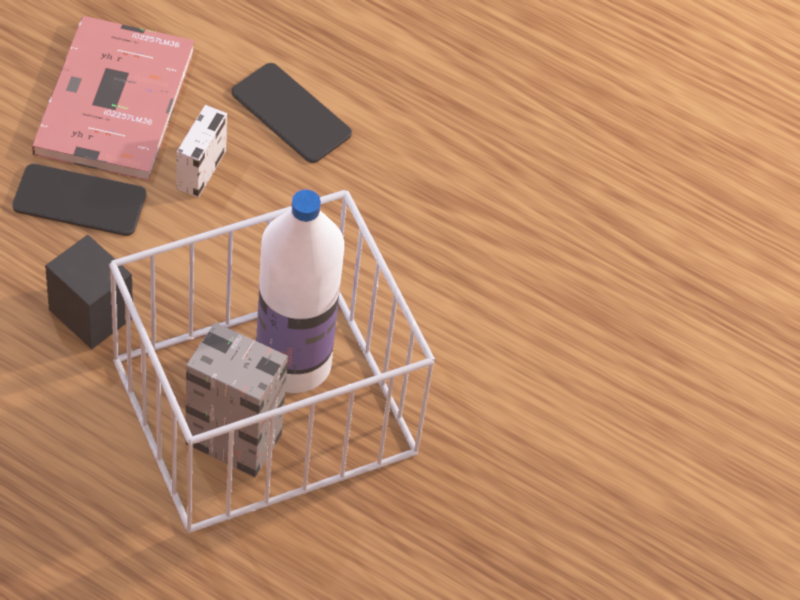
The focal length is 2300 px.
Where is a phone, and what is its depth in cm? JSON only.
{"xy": [79, 199], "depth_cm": 273.6}
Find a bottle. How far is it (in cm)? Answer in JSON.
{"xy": [300, 290], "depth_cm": 244.7}
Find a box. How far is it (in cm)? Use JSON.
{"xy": [234, 395], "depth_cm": 243.5}
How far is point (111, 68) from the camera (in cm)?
283.5
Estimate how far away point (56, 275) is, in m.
2.574
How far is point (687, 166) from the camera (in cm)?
284.8
